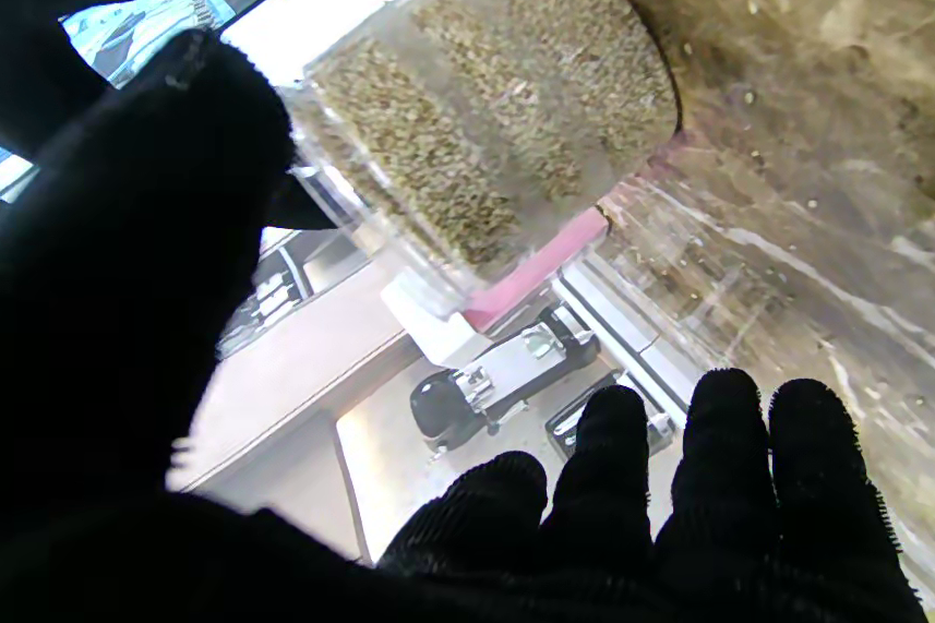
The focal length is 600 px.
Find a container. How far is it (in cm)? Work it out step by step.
Location: (487, 104)
Endpoints: (394, 1), (570, 221)
Apparent span = sqrt((570 - 394)^2 + (221 - 1)^2) = 282 px
True span: about 7.0 cm
Depth = focal length * true span / apparent span = 600 * 7.0 / 282 = 14.9 cm
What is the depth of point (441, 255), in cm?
14.5
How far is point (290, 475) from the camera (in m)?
0.691
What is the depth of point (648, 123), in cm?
15.9
